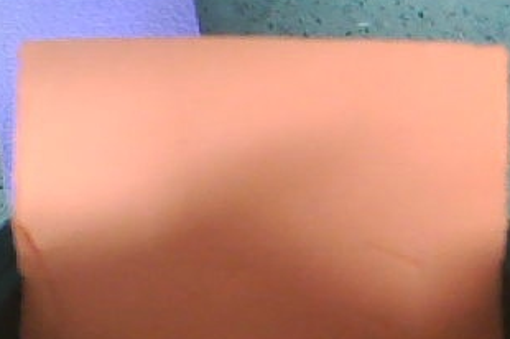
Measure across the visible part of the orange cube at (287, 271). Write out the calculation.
Real size: about 5.8 cm
Edge pixels: (20, 270), (500, 272)
Apparent size = sqrt((500 - 20)^2 + (272 - 270)^2) = 480 px
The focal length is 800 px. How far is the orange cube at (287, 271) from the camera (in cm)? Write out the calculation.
Distance from the camera = focal length * real size / apparent size = 800 * 5.8 / 480 = 9.7 cm
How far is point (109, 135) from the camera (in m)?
0.10
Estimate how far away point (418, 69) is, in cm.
10.0
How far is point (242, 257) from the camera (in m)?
0.10
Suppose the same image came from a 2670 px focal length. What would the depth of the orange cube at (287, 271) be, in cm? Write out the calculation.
Distance from the camera = focal length * real size / apparent size = 2670 * 5.8 / 480 = 32.3 cm
